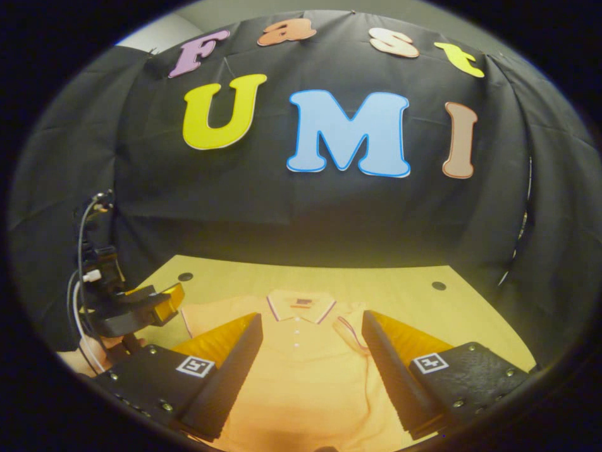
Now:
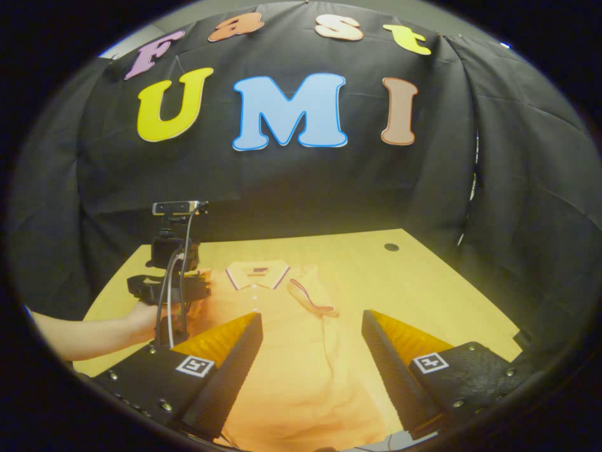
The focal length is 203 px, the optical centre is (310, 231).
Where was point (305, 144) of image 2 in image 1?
[366, 171]
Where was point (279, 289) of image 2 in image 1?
[324, 325]
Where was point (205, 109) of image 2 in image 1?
[257, 120]
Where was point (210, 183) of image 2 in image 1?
[258, 202]
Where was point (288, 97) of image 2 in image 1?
[349, 116]
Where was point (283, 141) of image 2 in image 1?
[342, 165]
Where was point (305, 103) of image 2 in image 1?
[367, 125]
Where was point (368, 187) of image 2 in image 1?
[424, 221]
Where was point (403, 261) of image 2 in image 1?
[449, 301]
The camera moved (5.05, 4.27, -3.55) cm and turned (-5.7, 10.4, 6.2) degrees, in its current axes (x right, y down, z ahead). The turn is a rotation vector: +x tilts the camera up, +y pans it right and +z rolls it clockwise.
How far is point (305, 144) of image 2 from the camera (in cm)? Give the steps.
Match in image 1: (366, 171)
Lens distortion: too large to triangulate
Depth by eye ≈ 56.8 cm
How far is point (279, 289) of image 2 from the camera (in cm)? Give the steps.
Match in image 1: (324, 325)
Lens distortion: too large to triangulate
Depth by eye ≈ 47.8 cm
